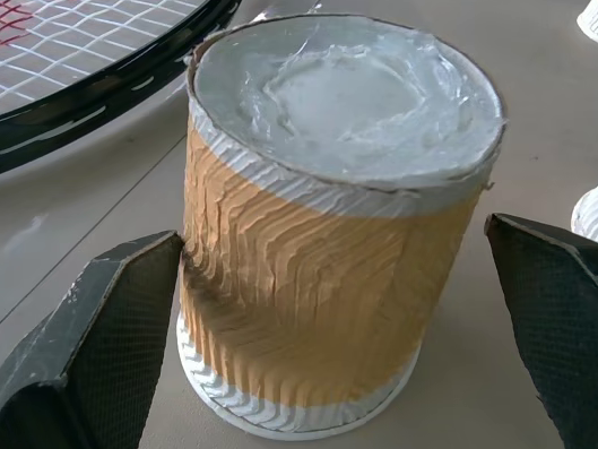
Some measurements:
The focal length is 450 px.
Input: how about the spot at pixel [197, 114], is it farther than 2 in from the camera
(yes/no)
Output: Yes
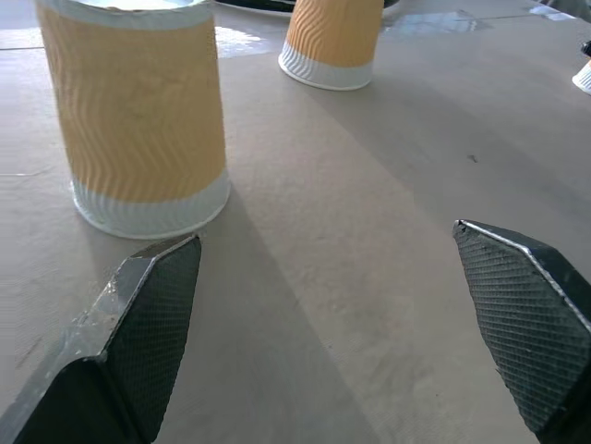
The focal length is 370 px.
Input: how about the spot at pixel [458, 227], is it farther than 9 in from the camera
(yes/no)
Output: No
